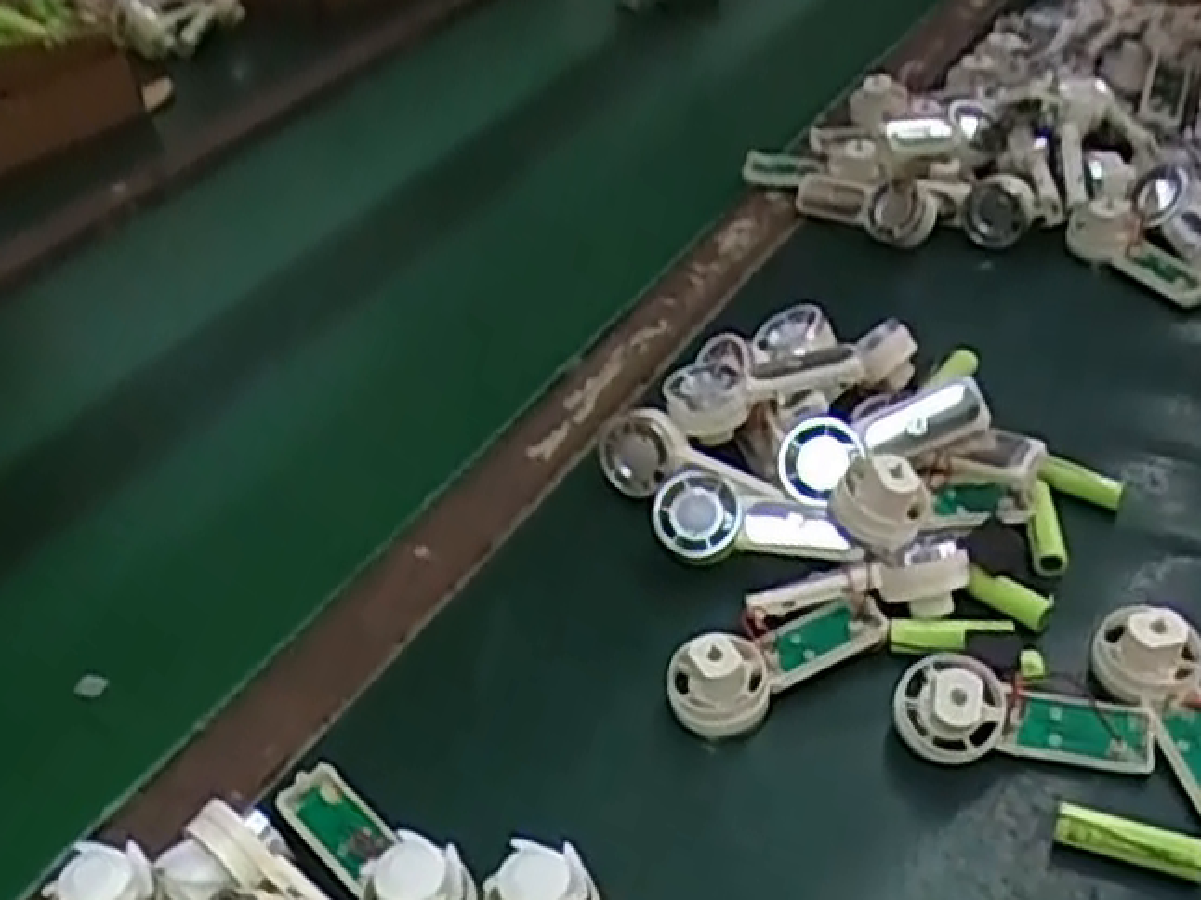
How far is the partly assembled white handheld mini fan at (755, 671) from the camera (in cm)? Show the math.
Edge pixels: (665, 689), (888, 632)
True span: about 9.4 cm
Span in the image = sqrt((888 - 665)^2 + (689 - 632)^2) = 230 px
Focal length: about 1280 px
Distance from the camera = focal length * true span / span in the image = 1280 * 9.4 / 230 = 52.3 cm
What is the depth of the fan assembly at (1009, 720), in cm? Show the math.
Edge pixels: (892, 707), (1154, 722)
True span: about 9.9 cm
Span in the image = sqrt((1154 - 892)^2 + (722 - 707)^2) = 262 px
Distance from the camera = focal length * true span / span in the image = 1280 * 9.9 / 262 = 48.4 cm
